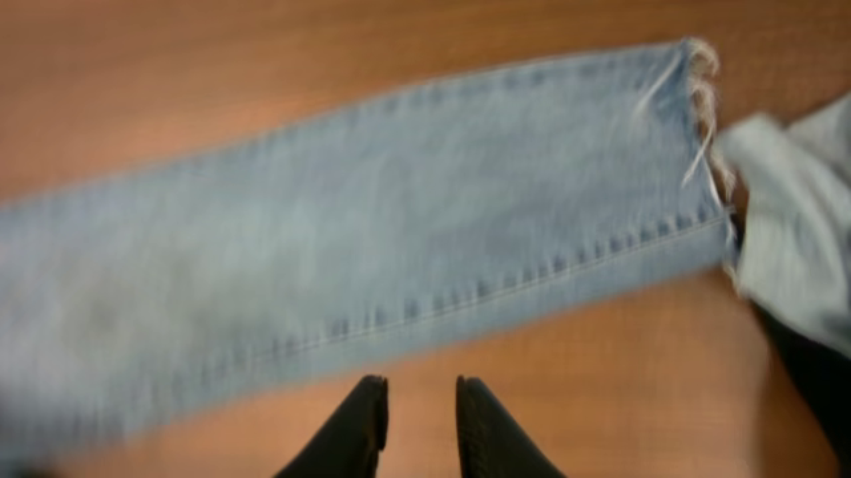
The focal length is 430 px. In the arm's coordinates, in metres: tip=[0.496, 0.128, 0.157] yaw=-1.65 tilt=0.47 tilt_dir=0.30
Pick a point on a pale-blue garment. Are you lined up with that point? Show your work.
Pale-blue garment: at (474, 201)
Spot straight below the gripper: (474, 297)
Gap right in the image ≈ -0.001 m
Gap up in the image ≈ 0.058 m
Image right, in the arm's axes = (cos(yaw), sin(yaw)) = (cos(-1.65), sin(-1.65)) = (-0.079, -0.997)
Image up, in the arm's axes = (-sin(yaw), cos(yaw)) = (0.997, -0.079)
Move = gap right · image right + gap up · image up = -0.001 · (-0.079, -0.997) + 0.058 · (0.997, -0.079) = (0.058, -0.004) m
Target = tip + move = (0.496, 0.128) + (0.058, -0.004) = (0.554, 0.124) m
Length of the move = √(0.058² + (-0.004)²) = 0.058 m
Lined up (within 0.02 m)? 0.058 ≥ 0.02, so no
